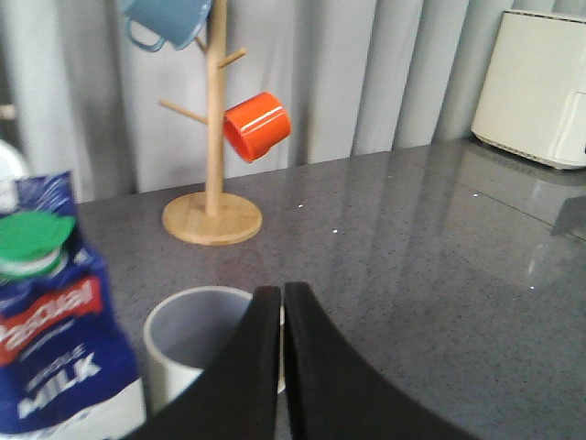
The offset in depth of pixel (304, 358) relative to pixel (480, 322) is -367 mm.
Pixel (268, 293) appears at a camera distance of 105 mm.
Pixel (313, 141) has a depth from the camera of 790 mm.
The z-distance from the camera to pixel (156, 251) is 518 mm.
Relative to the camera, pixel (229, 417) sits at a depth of 63 mm.
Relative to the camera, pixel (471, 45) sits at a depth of 893 mm.
